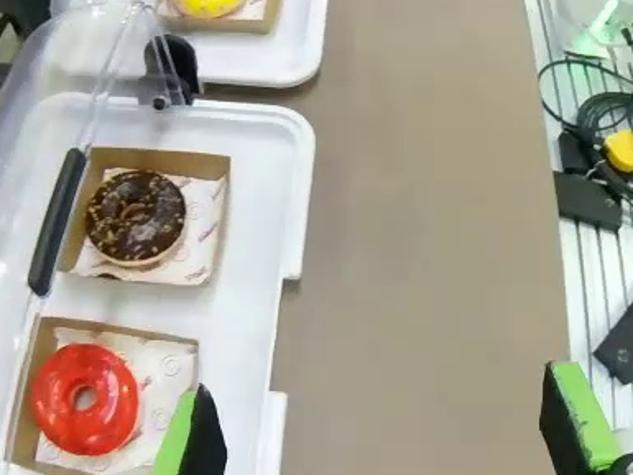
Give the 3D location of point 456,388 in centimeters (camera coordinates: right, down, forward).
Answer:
(11.9, 13.0, 48.9)

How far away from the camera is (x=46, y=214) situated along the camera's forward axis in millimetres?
320

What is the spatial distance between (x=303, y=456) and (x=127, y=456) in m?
0.142

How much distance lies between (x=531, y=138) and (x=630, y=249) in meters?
0.244

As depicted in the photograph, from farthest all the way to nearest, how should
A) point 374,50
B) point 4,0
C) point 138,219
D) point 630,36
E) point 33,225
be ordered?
point 4,0 → point 630,36 → point 374,50 → point 138,219 → point 33,225

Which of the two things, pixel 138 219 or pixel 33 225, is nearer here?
pixel 33 225

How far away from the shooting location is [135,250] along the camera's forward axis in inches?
19.53

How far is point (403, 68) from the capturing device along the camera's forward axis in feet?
2.113

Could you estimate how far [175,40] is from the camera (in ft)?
1.816

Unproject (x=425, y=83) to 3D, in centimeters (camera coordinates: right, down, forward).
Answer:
(12.0, -17.0, 63.6)

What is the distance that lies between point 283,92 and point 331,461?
0.373m

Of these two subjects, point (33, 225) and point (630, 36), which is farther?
point (630, 36)

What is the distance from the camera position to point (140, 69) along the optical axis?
20.54 inches

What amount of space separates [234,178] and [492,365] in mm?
294

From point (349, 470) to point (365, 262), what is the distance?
18.6 cm

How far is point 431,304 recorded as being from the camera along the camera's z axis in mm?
522

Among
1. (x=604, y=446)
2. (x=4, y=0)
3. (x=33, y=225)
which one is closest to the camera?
(x=604, y=446)

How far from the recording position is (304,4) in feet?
2.201

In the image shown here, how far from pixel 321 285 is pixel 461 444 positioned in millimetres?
184

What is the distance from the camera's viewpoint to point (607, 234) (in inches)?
28.38

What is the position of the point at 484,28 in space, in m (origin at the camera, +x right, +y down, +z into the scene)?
(0.206, -0.255, 0.681)

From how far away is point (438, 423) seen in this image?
0.475 m

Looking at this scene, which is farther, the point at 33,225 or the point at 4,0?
the point at 4,0
